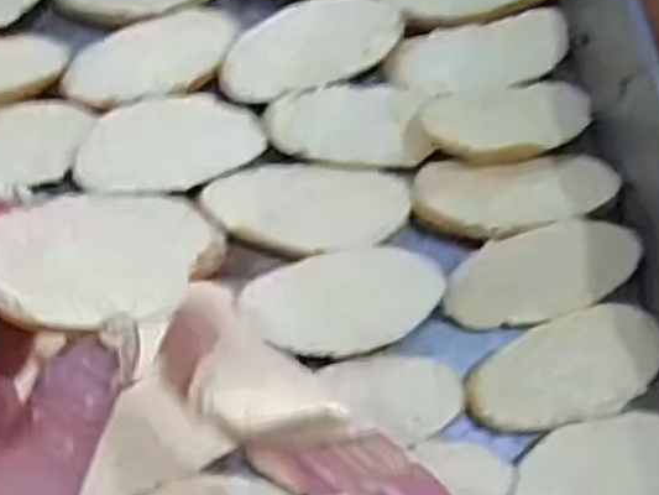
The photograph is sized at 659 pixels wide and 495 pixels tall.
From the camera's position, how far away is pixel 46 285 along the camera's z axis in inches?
8.80

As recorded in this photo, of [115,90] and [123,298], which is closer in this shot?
[123,298]

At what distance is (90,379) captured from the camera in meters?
0.230

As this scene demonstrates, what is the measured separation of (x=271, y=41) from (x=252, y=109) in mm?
34

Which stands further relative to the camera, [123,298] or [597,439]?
[597,439]

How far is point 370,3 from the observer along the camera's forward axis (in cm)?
44.3

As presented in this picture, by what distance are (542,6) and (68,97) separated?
23.4 centimetres

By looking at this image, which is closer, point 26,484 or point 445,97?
point 26,484

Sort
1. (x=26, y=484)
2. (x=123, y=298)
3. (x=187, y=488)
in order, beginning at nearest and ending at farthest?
(x=26, y=484) → (x=123, y=298) → (x=187, y=488)

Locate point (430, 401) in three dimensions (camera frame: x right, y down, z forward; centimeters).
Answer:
(4.2, 6.5, 39.1)

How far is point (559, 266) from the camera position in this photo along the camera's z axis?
414 millimetres

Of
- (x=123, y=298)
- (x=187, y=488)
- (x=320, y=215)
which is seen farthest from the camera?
(x=320, y=215)

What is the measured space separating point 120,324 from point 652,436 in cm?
26.2

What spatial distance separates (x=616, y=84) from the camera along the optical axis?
1.397 feet

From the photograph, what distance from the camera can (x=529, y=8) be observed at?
458mm

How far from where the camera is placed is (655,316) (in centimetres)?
42.0

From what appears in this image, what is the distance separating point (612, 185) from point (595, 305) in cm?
5.7

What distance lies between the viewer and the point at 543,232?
41.3cm

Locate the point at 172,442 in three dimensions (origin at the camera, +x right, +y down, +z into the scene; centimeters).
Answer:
(-6.4, 8.0, 37.6)

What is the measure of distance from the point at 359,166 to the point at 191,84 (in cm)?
8.7

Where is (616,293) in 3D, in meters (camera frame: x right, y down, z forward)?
(0.128, 0.021, 0.419)

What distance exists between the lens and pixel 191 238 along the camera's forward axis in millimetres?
401

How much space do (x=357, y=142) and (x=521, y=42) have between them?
0.330 feet
